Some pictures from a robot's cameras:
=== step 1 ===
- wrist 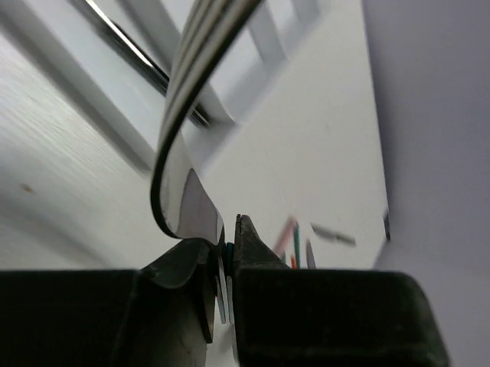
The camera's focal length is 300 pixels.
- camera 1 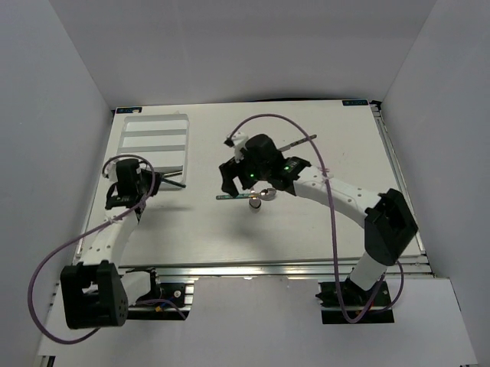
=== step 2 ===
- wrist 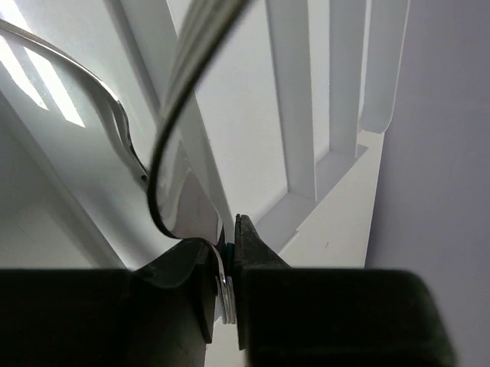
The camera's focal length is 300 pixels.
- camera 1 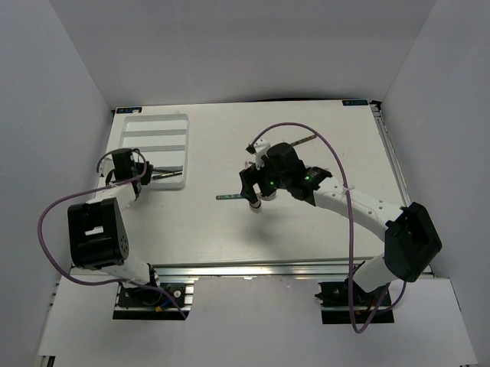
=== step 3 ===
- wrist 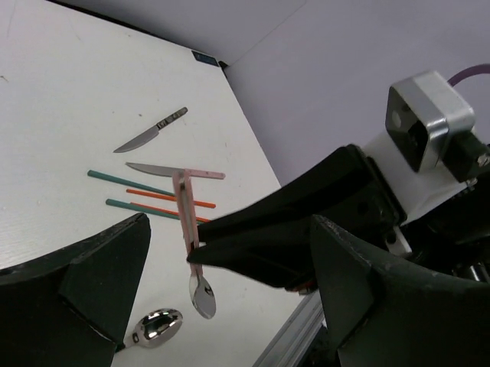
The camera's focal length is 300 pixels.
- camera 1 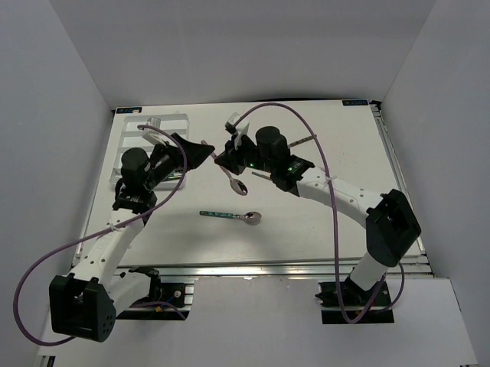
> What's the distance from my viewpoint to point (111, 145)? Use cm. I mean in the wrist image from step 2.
Around 15.6 cm
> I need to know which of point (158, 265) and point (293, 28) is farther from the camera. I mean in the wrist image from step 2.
Point (293, 28)
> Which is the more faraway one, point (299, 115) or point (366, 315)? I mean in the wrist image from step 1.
Point (299, 115)
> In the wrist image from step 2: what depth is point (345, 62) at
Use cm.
Around 27.5 cm
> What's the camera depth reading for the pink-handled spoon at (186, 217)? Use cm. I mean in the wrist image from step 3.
Around 16.4 cm
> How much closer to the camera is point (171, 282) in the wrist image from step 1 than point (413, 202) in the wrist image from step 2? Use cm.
46.3 cm
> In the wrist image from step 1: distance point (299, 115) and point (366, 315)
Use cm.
Around 39.7 cm
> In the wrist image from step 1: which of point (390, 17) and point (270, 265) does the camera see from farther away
Point (390, 17)
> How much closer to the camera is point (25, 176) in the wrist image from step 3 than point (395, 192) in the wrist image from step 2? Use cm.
18.8 cm
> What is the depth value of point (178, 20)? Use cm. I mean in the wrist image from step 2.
Around 15.8 cm
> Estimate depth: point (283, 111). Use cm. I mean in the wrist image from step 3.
Around 87.6 cm
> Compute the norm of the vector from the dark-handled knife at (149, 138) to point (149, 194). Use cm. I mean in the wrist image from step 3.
Around 11.7 cm
